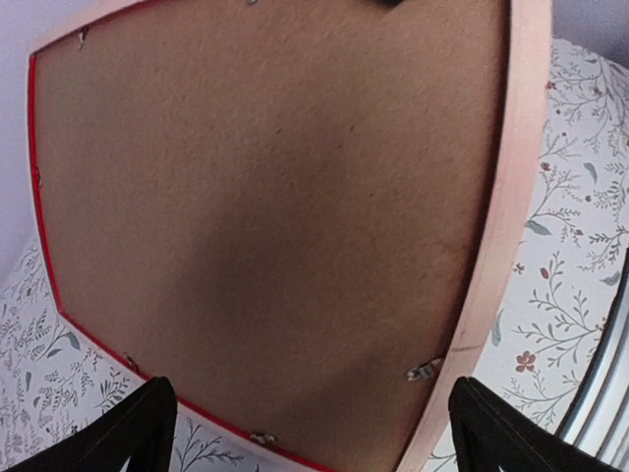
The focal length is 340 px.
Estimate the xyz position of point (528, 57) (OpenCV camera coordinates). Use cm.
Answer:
(7.6, -6.1, 8.9)

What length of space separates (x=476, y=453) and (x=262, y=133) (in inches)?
6.02

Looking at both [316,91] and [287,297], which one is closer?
[316,91]

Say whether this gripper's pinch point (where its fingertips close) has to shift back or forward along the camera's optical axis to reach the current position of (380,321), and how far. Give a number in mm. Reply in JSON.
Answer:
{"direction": "forward", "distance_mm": 58}

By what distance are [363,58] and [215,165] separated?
9.0 centimetres

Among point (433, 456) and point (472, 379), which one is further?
point (433, 456)

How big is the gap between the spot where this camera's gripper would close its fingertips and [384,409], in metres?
0.093

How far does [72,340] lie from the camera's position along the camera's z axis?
33.5 cm

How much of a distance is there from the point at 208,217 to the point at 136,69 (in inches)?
4.08

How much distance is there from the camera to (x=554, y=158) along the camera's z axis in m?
0.286

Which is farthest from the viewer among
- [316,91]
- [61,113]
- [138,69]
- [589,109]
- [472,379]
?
[589,109]

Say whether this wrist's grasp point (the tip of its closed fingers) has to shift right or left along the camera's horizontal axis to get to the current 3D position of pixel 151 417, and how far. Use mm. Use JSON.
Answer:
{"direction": "left", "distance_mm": 45}

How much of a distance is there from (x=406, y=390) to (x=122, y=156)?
0.220m

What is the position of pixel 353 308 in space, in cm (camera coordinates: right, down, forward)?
(2.0, 3.7, 15.6)

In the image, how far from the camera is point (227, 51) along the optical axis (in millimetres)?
143

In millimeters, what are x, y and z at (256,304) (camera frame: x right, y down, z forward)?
(-31, 40, 180)

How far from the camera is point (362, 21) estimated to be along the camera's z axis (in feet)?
0.375

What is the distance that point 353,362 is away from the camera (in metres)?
0.164

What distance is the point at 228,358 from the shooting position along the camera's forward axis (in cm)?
20.4

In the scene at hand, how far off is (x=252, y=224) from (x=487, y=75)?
126 mm

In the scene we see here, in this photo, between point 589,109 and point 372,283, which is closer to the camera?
point 372,283

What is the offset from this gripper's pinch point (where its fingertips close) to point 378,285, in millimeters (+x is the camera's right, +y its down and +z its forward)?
(30, -27, 54)

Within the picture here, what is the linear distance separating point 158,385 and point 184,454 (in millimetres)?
242

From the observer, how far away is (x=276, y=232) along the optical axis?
0.162 meters

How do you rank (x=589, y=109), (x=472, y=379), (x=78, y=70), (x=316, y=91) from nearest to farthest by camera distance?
(x=472, y=379), (x=316, y=91), (x=78, y=70), (x=589, y=109)

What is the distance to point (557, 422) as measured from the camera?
0.187m

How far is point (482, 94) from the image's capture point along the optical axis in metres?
0.104
